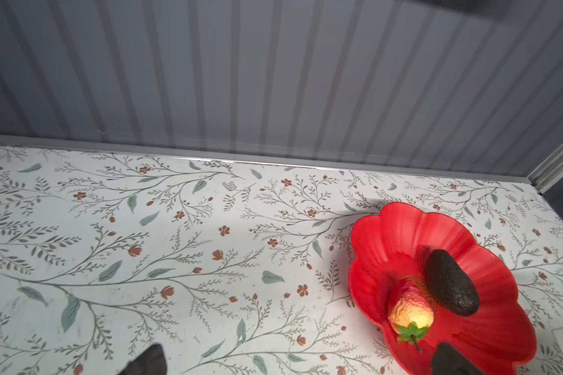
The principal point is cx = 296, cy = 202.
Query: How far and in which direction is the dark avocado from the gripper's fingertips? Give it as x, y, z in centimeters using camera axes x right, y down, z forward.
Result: (20.6, 4.9, 27.4)
